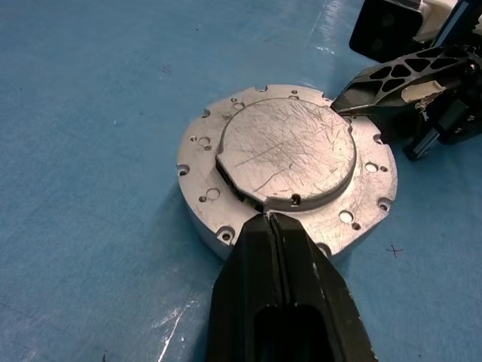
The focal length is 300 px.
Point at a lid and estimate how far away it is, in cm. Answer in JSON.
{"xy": [285, 151], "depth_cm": 11.5}
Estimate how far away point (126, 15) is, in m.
0.246
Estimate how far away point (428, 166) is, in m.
0.186
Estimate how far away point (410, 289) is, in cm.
13.5
